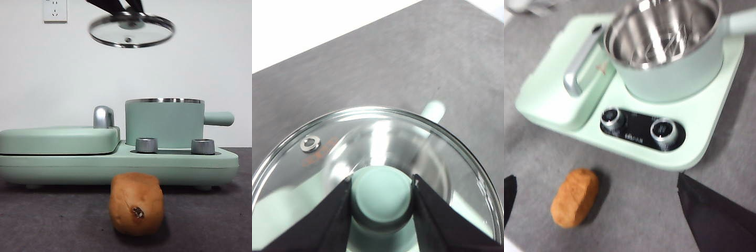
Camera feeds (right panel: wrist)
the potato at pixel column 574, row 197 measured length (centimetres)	9.3
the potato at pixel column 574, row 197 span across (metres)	0.059
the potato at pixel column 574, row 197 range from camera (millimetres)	349
